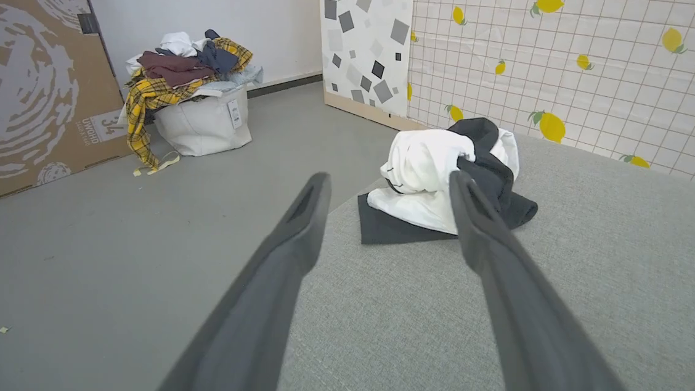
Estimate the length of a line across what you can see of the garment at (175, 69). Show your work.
Physical span ≈ 10.5 cm
Edges: (173, 87), (177, 56)
Apparent span = √((177 - 173)² + (87 - 56)²) = 31 px
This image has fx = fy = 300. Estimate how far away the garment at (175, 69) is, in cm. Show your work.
Distance from the camera = focal length × physical span / apparent span = 300 × 10.5 / 31 = 101.6 cm
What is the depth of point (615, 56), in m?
0.823
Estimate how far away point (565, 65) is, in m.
0.911
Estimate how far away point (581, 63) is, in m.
0.884
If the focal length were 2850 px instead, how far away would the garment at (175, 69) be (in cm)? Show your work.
Distance from the camera = focal length × physical span / apparent span = 2850 × 10.5 / 31 = 965.3 cm
